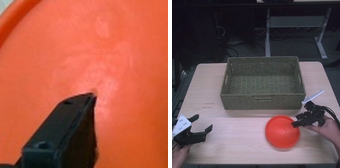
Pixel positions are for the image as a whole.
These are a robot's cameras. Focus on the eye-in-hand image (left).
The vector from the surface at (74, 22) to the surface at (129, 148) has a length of 8 cm.
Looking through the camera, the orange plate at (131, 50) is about 15 cm away.
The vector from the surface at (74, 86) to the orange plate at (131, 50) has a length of 4 cm.
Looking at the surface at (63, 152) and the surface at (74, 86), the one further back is the surface at (74, 86).
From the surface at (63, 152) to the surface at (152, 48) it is 9 cm.
